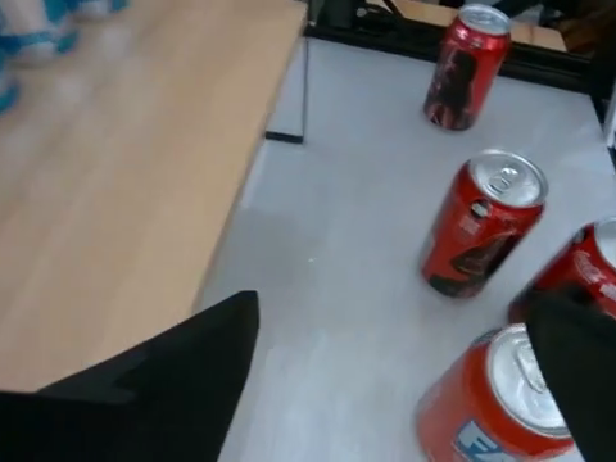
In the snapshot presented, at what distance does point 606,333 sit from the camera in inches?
2.87

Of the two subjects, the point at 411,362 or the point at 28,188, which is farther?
the point at 411,362

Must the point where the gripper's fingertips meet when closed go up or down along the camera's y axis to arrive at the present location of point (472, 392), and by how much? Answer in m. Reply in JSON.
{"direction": "down", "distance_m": 0.060}

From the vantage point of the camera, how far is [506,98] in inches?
20.44

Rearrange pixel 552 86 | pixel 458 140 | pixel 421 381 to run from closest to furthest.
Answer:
pixel 421 381 → pixel 458 140 → pixel 552 86

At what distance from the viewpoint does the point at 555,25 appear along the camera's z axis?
0.66 meters

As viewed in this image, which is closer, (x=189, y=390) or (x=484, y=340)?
(x=189, y=390)

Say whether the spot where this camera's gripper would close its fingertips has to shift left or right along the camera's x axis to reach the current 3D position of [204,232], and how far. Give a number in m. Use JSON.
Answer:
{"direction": "left", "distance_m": 0.068}

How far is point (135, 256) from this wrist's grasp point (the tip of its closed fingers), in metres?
0.12

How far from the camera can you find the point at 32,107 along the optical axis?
238 mm

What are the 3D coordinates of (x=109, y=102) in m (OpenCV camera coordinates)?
(-0.110, -0.072, 0.245)

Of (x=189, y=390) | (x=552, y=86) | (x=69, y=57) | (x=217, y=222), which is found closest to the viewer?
(x=189, y=390)

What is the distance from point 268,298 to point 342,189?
0.448 ft

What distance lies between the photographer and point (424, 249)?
346 mm

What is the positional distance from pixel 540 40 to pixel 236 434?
0.68 m

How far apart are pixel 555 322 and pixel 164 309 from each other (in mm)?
142

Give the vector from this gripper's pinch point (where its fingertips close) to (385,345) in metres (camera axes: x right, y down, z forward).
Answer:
(0.039, 0.070, 0.212)

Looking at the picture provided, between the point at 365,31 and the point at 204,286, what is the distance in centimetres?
49.0

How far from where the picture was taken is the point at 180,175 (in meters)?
0.22

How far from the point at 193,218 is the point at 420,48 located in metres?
0.47

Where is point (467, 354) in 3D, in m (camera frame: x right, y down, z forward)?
(0.085, 0.066, 0.212)

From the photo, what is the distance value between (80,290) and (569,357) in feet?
0.57

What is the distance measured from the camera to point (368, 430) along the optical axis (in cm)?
28.4

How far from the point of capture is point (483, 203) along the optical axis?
0.26m

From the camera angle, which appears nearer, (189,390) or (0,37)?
(189,390)

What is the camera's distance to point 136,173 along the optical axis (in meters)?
0.22

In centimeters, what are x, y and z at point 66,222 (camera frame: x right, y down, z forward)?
(-10.7, -0.4, 19.6)
